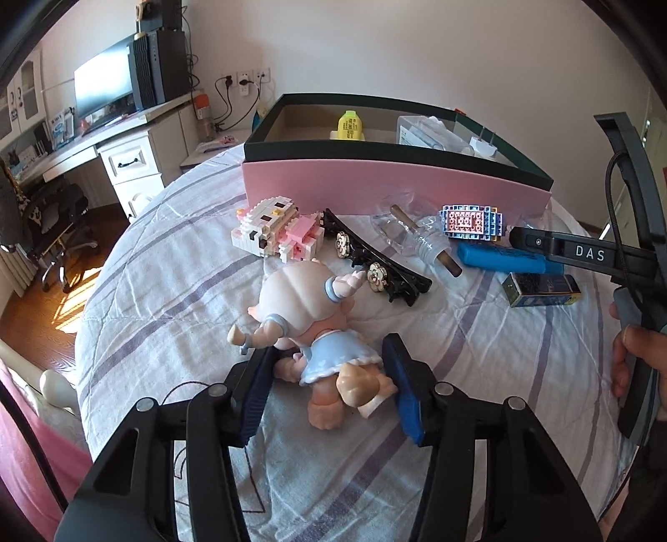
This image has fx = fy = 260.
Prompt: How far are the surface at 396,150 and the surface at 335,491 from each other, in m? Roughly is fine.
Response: 0.19 m.

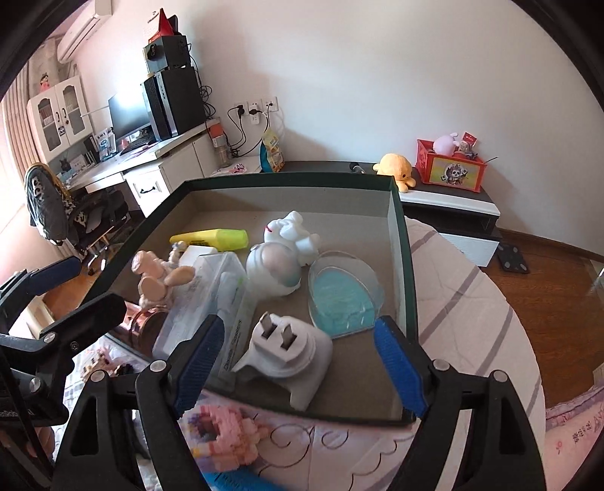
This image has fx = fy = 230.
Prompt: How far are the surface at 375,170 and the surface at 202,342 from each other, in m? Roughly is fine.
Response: 1.08 m.

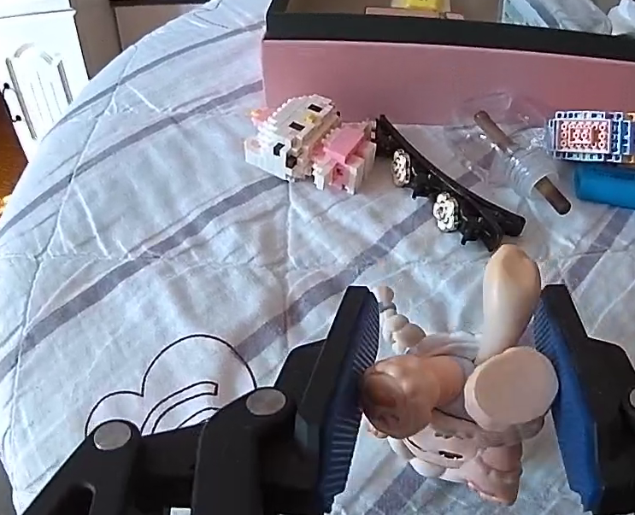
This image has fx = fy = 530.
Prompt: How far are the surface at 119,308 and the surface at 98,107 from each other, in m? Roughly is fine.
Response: 0.14 m.

